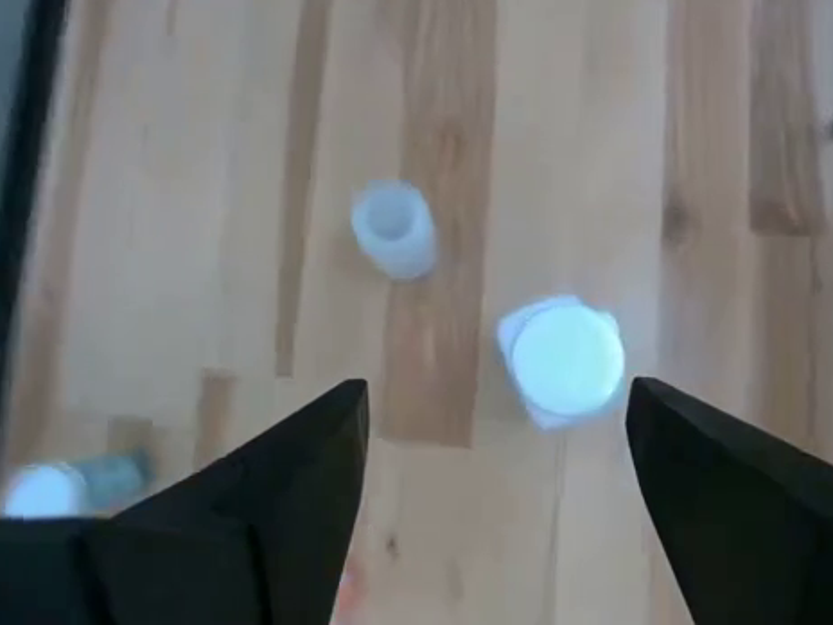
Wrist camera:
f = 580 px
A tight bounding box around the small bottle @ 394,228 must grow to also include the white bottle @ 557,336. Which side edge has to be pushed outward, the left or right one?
Right.

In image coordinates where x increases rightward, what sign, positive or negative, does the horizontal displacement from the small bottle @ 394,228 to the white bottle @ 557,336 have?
Positive.

